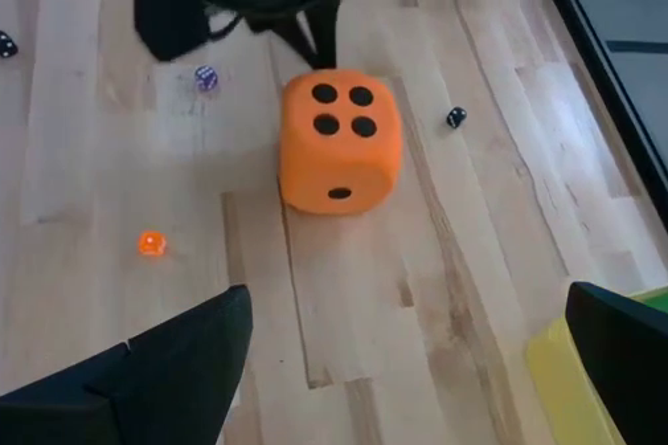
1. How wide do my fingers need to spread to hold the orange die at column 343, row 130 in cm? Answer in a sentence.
The real width of the orange die at column 343, row 130 is roughly 7.5 centimetres.
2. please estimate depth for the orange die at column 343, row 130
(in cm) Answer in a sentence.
Relative to the camera, the orange die at column 343, row 130 sits at a depth of 26.2 centimetres.
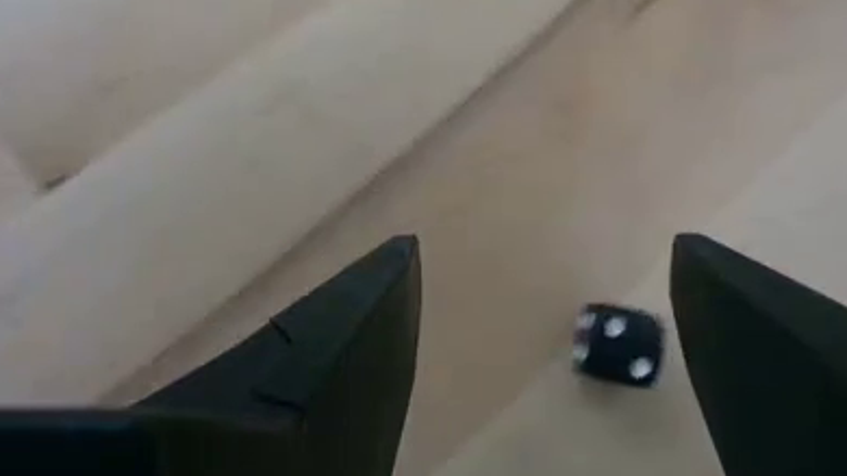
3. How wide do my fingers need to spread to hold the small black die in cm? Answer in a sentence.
The real width of the small black die is roughly 1.5 centimetres.
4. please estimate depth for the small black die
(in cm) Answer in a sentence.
Relative to the camera, the small black die sits at a depth of 12.7 centimetres.
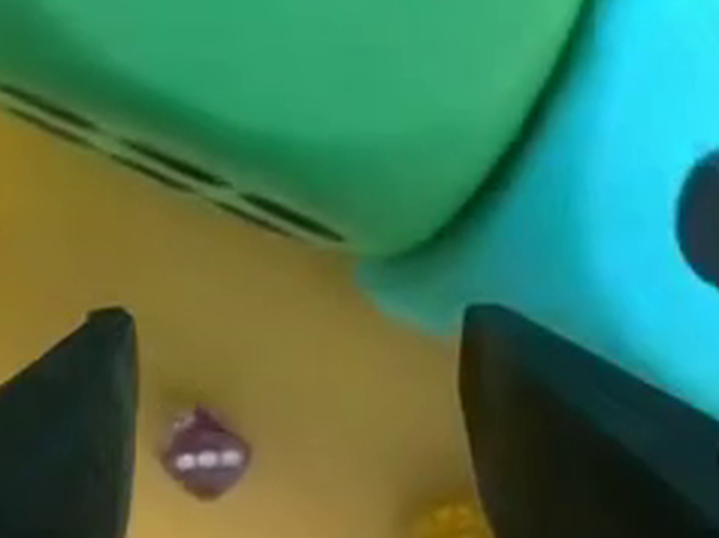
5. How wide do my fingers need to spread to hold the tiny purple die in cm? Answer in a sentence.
The real width of the tiny purple die is roughly 1.7 centimetres.
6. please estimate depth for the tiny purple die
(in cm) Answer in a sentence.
Relative to the camera, the tiny purple die sits at a depth of 19.1 centimetres.
